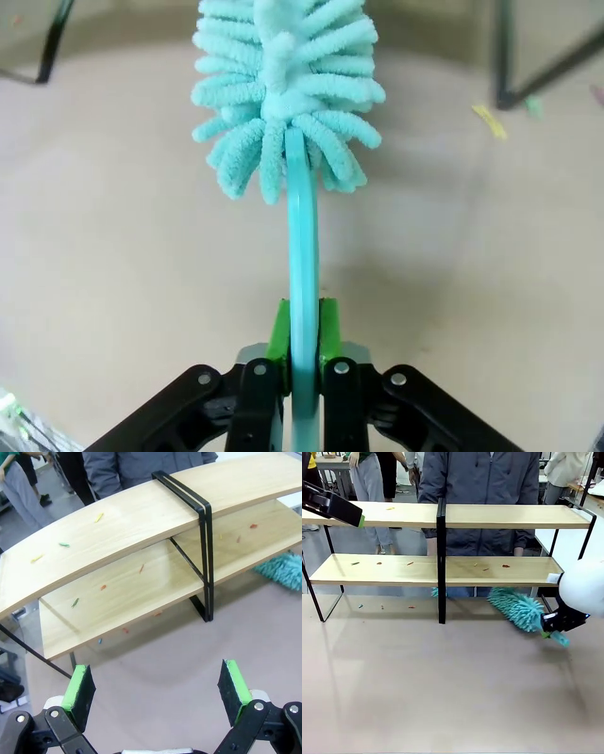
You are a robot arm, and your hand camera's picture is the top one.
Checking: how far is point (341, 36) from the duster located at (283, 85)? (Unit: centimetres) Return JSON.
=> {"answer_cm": 3.0}
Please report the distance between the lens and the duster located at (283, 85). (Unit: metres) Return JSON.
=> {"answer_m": 0.112}
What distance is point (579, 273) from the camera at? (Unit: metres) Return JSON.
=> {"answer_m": 0.182}
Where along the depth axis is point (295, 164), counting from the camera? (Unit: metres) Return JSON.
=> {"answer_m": 0.116}
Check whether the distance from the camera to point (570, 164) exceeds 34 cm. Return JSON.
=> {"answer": false}
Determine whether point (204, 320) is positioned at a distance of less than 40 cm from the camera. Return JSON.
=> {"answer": true}
